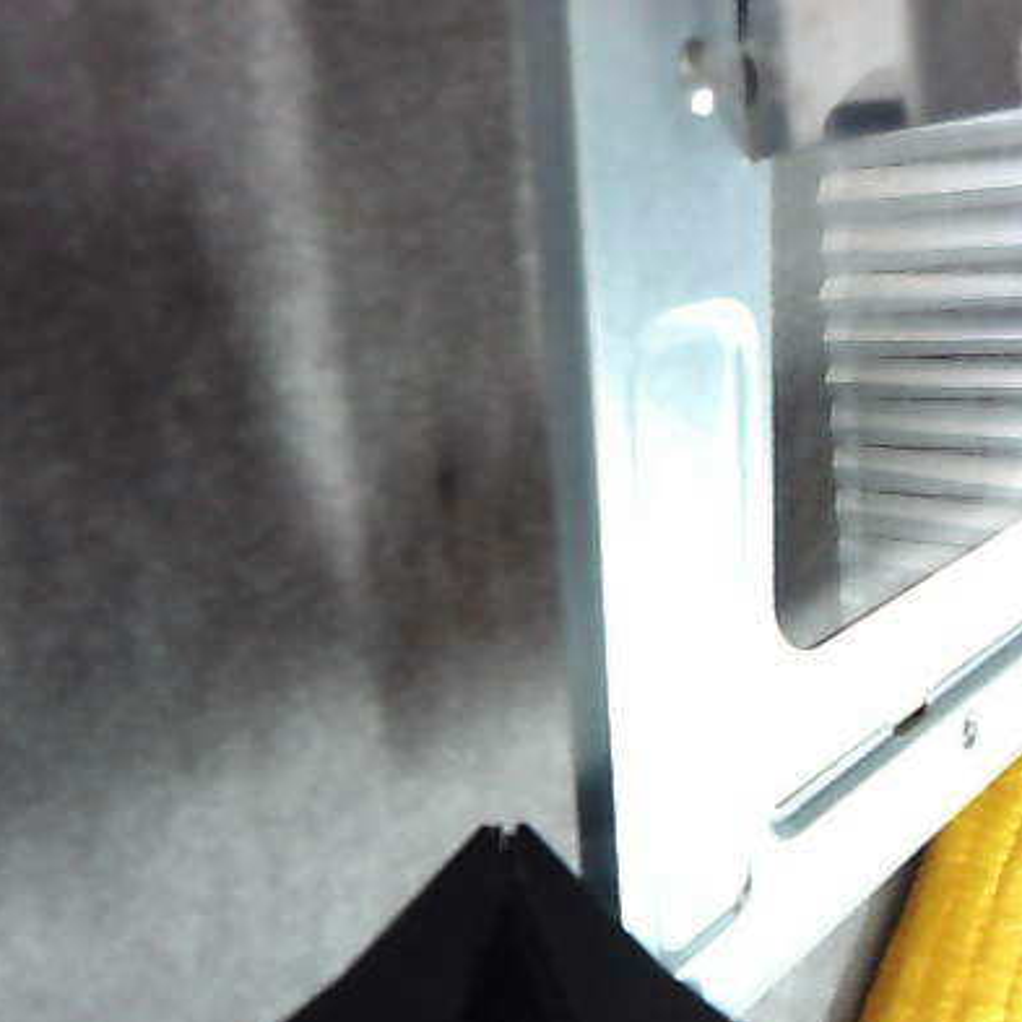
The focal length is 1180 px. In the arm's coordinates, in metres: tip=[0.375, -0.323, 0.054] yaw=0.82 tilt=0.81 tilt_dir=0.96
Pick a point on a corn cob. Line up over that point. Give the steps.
Corn cob: pixel (989, 895)
Spot straight below the gripper: (301, 812)
Offset right in the image ≈ 0.185 m
Offset up in the image ≈ -0.075 m
Image right, in the arm's axes = (cos(yaw), sin(yaw)) = (cos(0.82), sin(0.82)) = (0.682, 0.731)
Image up, in the arm's axes = (-sin(yaw), cos(yaw)) = (-0.731, 0.682)
Move = offset right * image right + offset up * image up = 0.185 * (0.682, 0.731) + (-0.075) * (-0.731, 0.682) = (0.181, 0.084) m
New position = tip + move = (0.375, -0.323) + (0.181, 0.084) = (0.556, -0.239) m
Distance to move = sqrt(0.181^2 + 0.084^2) = 0.200 m
Lined up before moving (within 0.02 m)? 0.200 >= 0.02, so no
